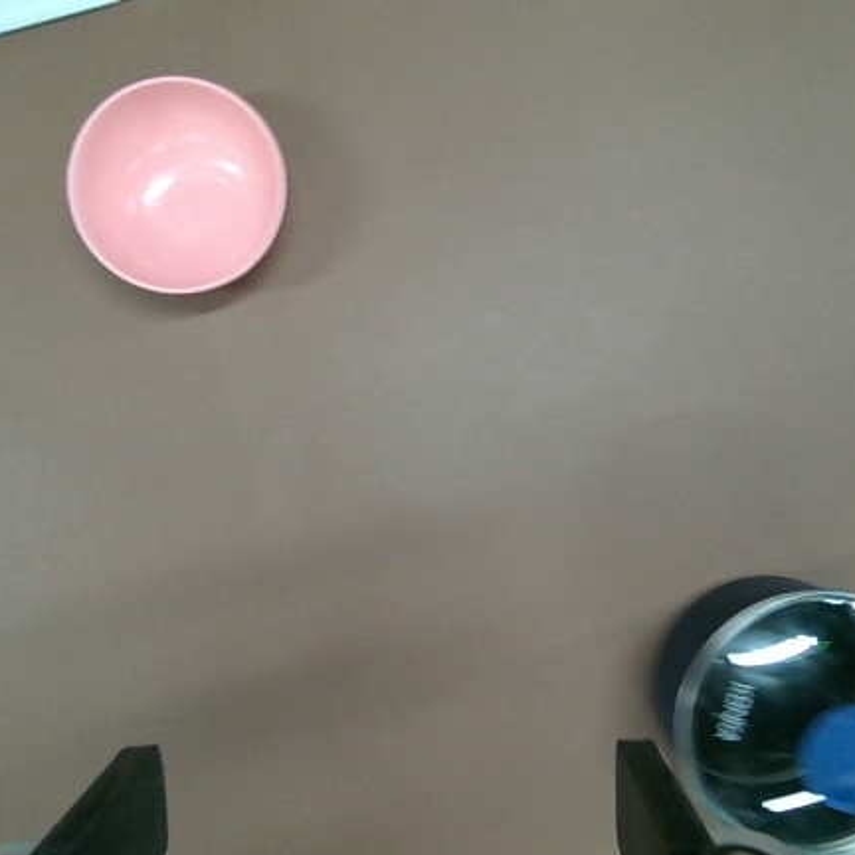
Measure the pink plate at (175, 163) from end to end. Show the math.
Actual size ≈ 14.4 cm
Opposite edges: (68, 184), (285, 184)
Apparent size = 285 - 68 = 217 px
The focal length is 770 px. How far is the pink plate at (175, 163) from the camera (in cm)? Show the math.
Depth = focal length · actual size / apparent size = 770 · 14.4 / 217 = 51.1 cm
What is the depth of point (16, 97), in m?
0.530
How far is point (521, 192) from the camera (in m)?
0.533
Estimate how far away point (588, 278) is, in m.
0.536
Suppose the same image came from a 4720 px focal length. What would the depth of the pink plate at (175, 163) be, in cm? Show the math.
Depth = focal length · actual size / apparent size = 4720 · 14.4 / 217 = 313.2 cm
